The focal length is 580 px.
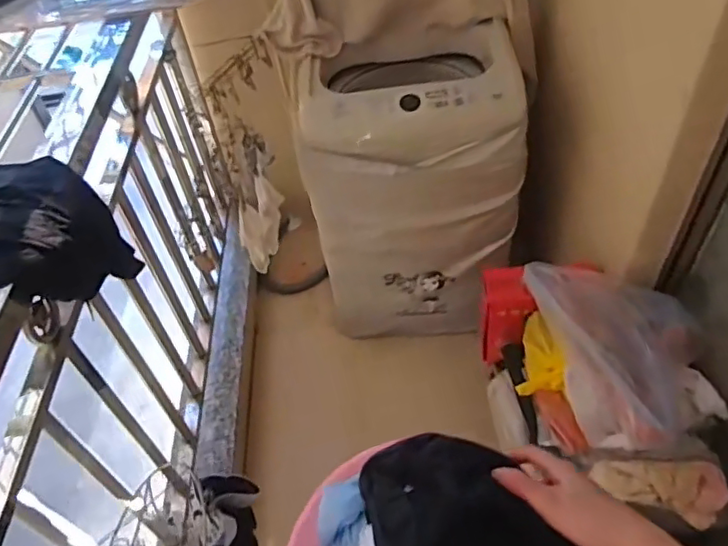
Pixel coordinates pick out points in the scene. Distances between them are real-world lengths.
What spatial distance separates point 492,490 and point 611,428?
0.732m

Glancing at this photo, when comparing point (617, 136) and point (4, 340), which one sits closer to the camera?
point (4, 340)

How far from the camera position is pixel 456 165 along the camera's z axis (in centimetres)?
140.1

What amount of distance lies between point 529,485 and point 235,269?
5.127ft

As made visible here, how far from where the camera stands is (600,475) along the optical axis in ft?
3.682

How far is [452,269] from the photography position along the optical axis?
5.475 feet

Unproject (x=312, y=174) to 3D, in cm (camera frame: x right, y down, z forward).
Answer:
(-13.5, -25.6, 151.2)

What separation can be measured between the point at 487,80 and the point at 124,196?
85.0 cm

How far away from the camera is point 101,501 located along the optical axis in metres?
0.962

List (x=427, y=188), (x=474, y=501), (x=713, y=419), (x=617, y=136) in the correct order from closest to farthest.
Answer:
(x=474, y=501) < (x=713, y=419) < (x=617, y=136) < (x=427, y=188)

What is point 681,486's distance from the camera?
109.2 cm

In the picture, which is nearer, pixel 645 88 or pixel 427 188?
pixel 645 88

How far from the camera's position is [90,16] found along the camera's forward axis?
1.394 meters

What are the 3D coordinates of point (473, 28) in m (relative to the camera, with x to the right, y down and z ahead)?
(0.282, -0.636, 1.544)

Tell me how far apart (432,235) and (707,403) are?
2.407 feet

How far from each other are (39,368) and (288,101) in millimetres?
1267

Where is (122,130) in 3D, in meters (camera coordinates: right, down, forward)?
(-0.564, -0.333, 1.327)

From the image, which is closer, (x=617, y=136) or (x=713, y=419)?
(x=713, y=419)

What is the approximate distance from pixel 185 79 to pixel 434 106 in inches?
30.08

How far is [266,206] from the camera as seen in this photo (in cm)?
135.2

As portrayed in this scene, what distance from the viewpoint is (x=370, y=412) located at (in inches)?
69.20

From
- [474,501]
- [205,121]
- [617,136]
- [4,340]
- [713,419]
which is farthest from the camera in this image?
[205,121]

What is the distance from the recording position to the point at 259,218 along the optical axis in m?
1.356
